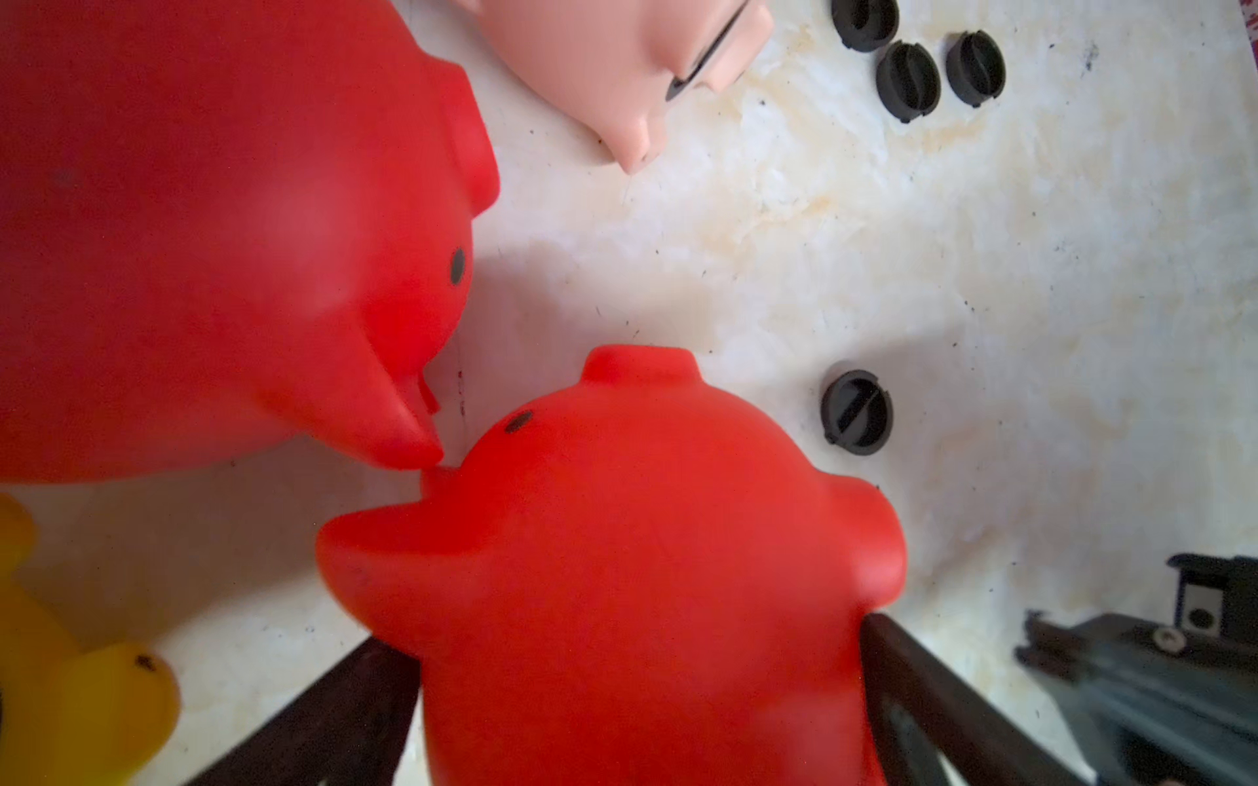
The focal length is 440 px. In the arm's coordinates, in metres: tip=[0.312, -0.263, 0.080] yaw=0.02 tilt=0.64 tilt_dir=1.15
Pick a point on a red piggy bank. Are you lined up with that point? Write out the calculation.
Red piggy bank: at (626, 585)
Spot straight below the gripper: (634, 639)
Gap right in the picture ~ -0.009 m
Gap up in the picture ~ 0.018 m
Picture right, in the arm's axes = (cos(yaw), sin(yaw)) = (cos(0.02), sin(0.02)) = (1.000, 0.020)
Picture up, in the arm's axes = (-sin(yaw), cos(yaw)) = (-0.020, 1.000)
Move = gap right * picture right + gap up * picture up = -0.009 * (1.000, 0.020) + 0.018 * (-0.020, 1.000) = (-0.009, 0.018) m
New position = tip + move = (0.312, -0.263) + (-0.009, 0.018) = (0.303, -0.245) m
Length of the move = sqrt((-0.009)**2 + 0.018**2) = 0.02012 m
Lined up (within 0.02 m)? 0.02012 >= 0.02, so no
